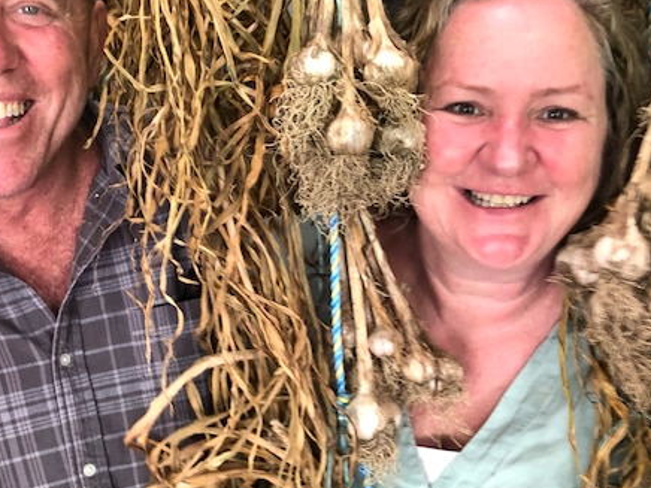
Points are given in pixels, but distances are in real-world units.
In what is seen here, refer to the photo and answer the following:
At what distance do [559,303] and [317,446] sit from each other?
0.34m

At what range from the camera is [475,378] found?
0.99 meters

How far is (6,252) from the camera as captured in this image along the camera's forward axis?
3.05ft

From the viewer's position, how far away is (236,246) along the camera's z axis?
2.50 feet

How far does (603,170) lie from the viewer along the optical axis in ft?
3.15

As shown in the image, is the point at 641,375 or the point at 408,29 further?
the point at 408,29

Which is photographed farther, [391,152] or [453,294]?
[453,294]

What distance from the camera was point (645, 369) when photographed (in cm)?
77

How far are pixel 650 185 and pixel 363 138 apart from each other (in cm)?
26

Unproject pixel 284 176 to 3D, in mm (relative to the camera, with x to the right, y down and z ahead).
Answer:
(-39, -64, 797)

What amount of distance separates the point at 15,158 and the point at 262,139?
28 cm

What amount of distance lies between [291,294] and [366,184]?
5.1 inches

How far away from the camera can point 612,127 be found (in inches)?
37.3

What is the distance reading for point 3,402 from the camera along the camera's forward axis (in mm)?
853

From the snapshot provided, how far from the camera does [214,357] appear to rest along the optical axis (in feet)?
2.58

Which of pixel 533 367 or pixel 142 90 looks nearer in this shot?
pixel 142 90

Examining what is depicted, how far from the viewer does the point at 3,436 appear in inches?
33.5

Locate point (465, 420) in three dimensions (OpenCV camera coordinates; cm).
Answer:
(15, 19, 96)

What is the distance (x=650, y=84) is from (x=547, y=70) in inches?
6.6

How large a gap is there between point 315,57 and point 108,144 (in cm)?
35

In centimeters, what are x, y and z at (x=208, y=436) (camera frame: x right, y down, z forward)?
(-11, 19, 82)
